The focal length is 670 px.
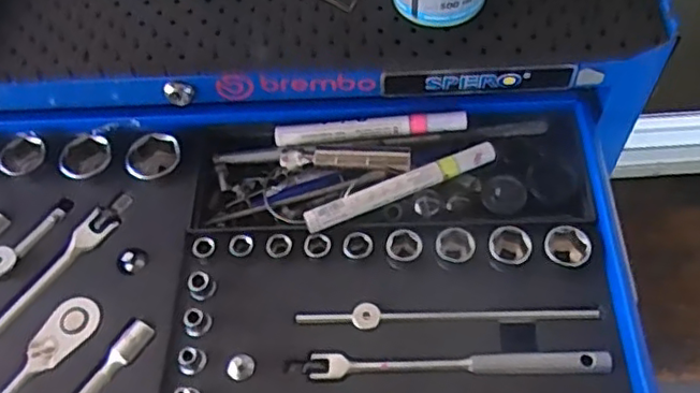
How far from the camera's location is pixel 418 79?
464 mm

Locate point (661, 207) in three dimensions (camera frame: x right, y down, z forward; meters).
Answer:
(0.672, 0.024, 1.441)

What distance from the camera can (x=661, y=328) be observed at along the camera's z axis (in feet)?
4.28

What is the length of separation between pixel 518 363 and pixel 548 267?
6.8 centimetres

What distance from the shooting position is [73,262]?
47.1cm

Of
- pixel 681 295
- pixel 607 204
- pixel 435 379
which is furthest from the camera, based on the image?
pixel 681 295

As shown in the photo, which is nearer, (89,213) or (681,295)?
(89,213)

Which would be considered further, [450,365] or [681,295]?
[681,295]

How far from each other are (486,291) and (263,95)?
0.20m

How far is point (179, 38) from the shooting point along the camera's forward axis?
459 millimetres

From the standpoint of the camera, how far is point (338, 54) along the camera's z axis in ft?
1.46

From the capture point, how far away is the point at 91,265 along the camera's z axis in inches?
18.43

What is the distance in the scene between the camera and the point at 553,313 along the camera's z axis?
433 mm

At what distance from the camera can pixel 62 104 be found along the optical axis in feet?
1.72

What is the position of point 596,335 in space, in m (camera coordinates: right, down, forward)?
(0.156, 0.088, 0.425)

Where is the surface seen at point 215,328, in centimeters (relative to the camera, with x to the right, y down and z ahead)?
(-8.9, 8.7, 44.1)

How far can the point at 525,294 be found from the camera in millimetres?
440

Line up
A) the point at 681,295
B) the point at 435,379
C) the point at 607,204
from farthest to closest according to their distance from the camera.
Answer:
the point at 681,295 > the point at 607,204 > the point at 435,379

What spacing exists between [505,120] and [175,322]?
10.73 inches

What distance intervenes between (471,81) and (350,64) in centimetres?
8.5

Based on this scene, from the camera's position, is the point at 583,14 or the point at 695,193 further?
the point at 695,193

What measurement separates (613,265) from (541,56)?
144 mm

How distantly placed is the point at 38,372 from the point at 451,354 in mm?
266
